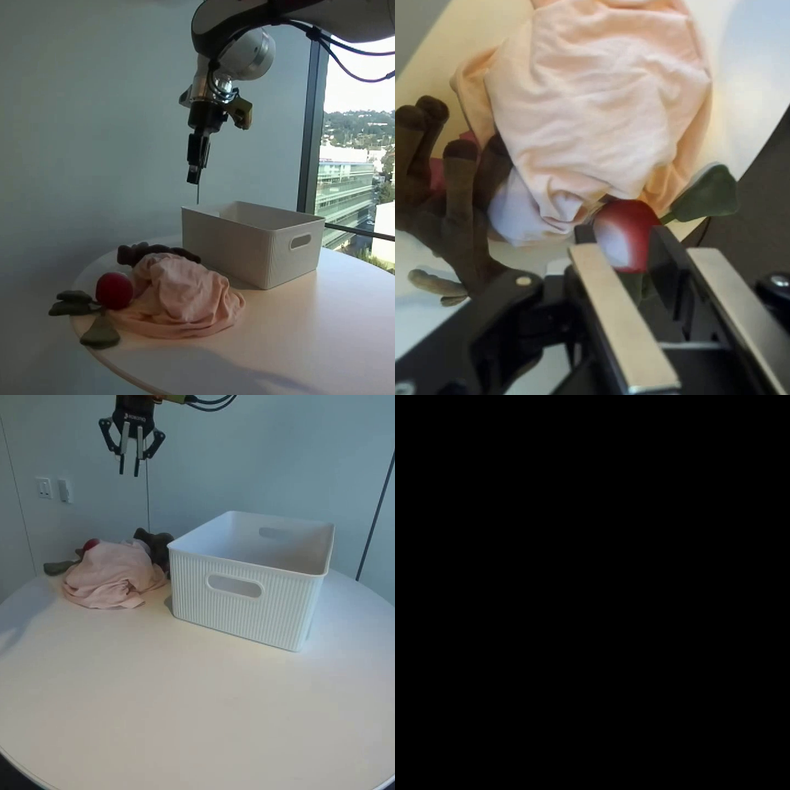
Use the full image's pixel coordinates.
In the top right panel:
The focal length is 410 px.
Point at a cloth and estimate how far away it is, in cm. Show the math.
Pixel: (597, 99)
Opposite edges: (473, 131), (711, 77)
Size in the image = sqrt((711 - 473)^2 + (131 - 77)^2) = 244 px
True size ≈ 21.5 cm
Distance = focal length * true size / size in the image = 410 * 21.5 / 244 = 36.1 cm
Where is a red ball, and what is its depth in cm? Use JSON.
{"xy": [628, 233], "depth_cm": 44.0}
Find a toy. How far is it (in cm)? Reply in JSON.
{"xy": [456, 200], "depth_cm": 32.7}
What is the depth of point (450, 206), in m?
0.331
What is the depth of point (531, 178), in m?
0.352
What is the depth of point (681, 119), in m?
0.365
